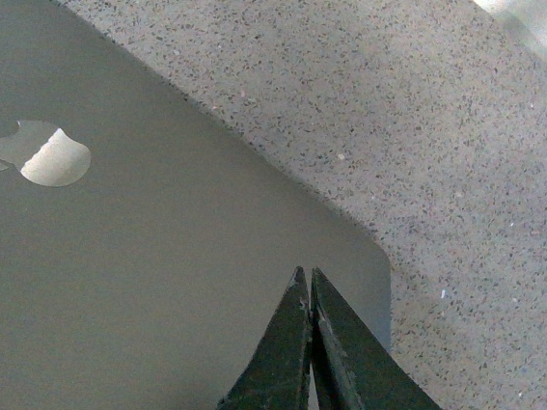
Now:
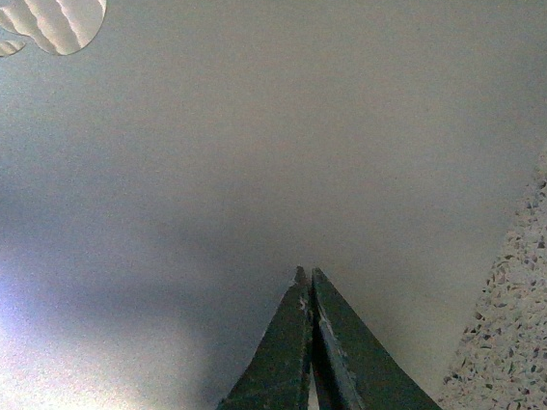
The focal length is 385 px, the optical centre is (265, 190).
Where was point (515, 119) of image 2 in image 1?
hidden
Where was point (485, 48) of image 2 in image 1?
hidden
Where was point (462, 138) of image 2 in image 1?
hidden
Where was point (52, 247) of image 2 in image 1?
out of view
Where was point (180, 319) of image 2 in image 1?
out of view
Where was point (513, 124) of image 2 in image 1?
hidden
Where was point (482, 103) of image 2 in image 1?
hidden
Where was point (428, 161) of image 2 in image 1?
hidden
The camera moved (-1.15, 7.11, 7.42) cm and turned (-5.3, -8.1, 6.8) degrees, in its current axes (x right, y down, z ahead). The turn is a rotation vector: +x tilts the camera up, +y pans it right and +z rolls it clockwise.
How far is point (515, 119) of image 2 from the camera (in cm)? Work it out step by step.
Same point in image 1: hidden, so can't triangulate
Depth by eye ≈ 12.9 cm
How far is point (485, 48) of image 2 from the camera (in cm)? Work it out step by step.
Same point in image 1: hidden, so can't triangulate
Depth by eye ≈ 12.8 cm
